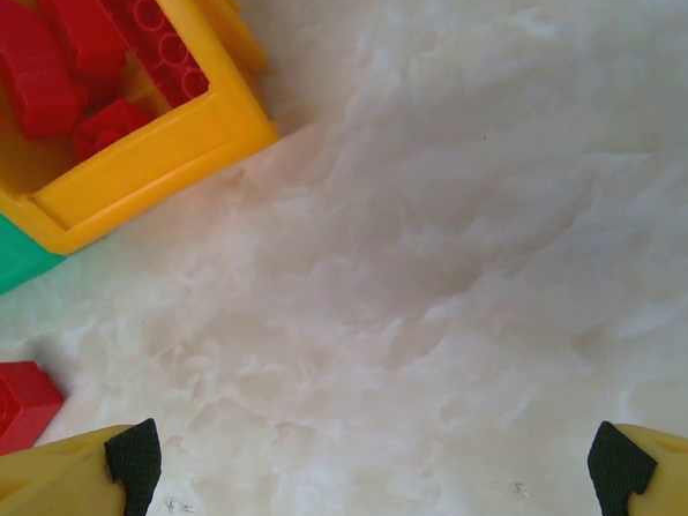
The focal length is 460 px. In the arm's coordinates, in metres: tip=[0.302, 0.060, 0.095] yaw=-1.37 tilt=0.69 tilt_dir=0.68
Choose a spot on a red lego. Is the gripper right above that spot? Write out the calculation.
Red lego: at (31, 401)
Spot straight below the gripper: (449, 400)
Offset right in the picture ≈ -0.203 m
Offset up in the picture ≈ -0.007 m
Picture right, in the arm's axes = (cos(yaw), sin(yaw)) = (cos(-1.37), sin(-1.37)) = (0.199, -0.980)
Picture up, in the arm's axes = (-sin(yaw), cos(yaw)) = (0.980, 0.199)
Move = offset right * picture right + offset up * picture up = -0.203 * (0.199, -0.980) + (-0.007) * (0.980, 0.199) = (-0.047, 0.198) m
New position = tip + move = (0.302, 0.060) + (-0.047, 0.198) = (0.255, 0.258) m
Length of the move = sqrt((-0.047)^2 + 0.198^2) = 0.204 m
Lined up (within 0.02 m)? 0.204 >= 0.02, so no
